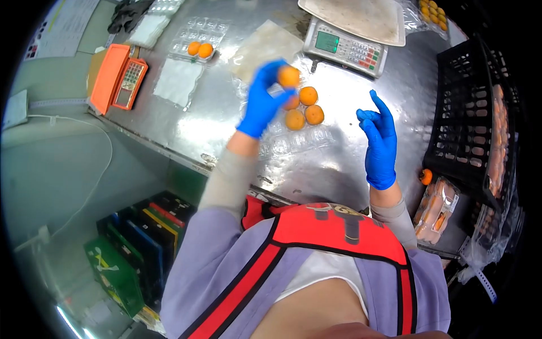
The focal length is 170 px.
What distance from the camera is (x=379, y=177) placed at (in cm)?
25.2

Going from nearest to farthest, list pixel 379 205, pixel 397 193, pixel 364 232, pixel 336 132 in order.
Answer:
pixel 364 232 < pixel 397 193 < pixel 379 205 < pixel 336 132

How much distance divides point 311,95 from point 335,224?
1.033 feet

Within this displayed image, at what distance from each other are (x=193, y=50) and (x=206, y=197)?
1.539ft

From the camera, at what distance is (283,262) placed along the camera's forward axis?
0.19 metres

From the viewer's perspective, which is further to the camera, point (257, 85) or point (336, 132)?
point (336, 132)

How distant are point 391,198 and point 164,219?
1.41 meters

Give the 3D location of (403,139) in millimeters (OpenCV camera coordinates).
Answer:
(415, -82, 387)

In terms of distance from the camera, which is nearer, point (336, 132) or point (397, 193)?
point (397, 193)

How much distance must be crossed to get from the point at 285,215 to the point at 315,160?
23.8 centimetres

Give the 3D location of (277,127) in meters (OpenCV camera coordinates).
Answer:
(0.037, -0.108, 0.470)

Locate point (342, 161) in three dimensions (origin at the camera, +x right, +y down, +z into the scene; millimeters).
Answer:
(219, -14, 454)

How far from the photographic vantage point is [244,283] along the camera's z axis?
0.17 metres

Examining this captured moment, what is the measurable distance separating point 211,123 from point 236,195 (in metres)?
0.27

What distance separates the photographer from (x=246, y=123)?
12.55 inches

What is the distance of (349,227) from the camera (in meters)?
0.23

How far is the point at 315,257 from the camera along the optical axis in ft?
0.67

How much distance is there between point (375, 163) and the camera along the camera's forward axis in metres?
0.25

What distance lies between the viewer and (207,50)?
44.1 cm

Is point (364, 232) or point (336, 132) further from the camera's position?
point (336, 132)

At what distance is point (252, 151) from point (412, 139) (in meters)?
0.48

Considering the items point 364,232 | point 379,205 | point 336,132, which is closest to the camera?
point 364,232

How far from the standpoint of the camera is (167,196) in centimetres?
143.1
